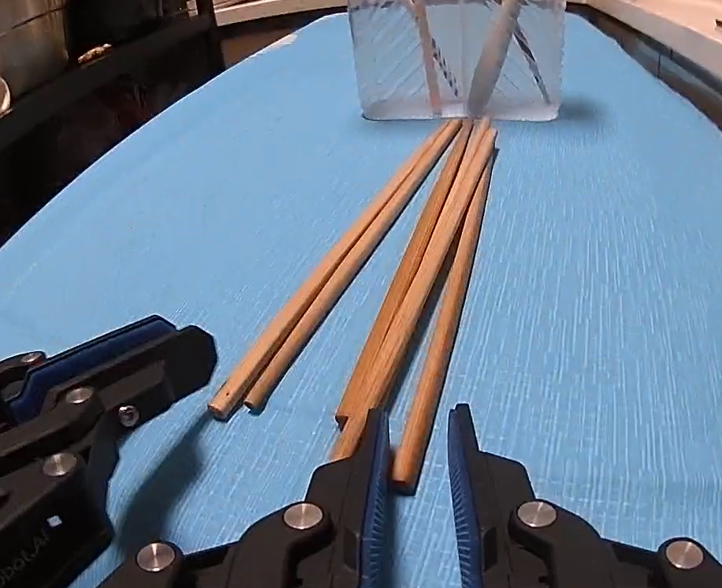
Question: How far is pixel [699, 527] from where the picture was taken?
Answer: 9.0 cm

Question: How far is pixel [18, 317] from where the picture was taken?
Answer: 20.7 cm

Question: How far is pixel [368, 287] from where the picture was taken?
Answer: 18.1 cm

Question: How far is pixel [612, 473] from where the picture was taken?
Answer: 10.8 cm

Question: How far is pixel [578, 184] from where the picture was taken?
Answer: 22.6 cm

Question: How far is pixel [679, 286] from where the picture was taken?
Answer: 15.8 cm

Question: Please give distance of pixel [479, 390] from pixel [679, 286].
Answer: 9.5 cm

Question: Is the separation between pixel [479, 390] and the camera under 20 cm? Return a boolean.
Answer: true

